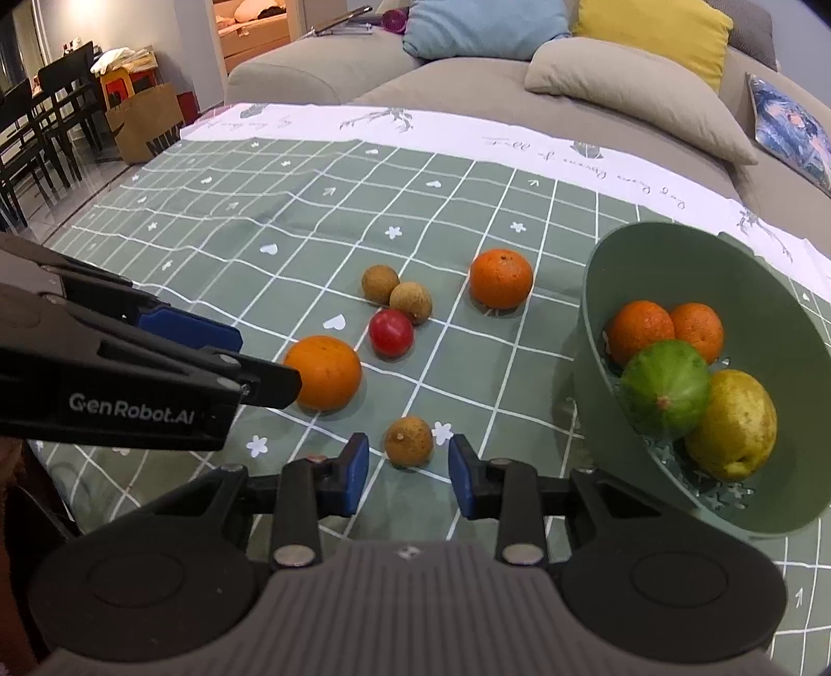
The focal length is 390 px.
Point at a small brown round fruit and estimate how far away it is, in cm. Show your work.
Location: (411, 297)
Endpoints: (395, 288), (430, 314)
Size in pixels = √((430 − 395)² + (314 − 288)²) = 44 px
Actual size ≈ 2.8 cm
Distance from the camera = focal length × actual size / size in pixels = 390 × 2.8 / 44 = 24.8 cm
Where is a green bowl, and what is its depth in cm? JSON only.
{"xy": [668, 263], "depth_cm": 21.3}
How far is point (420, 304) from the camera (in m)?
0.246
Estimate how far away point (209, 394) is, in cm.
8.6
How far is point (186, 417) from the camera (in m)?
0.082
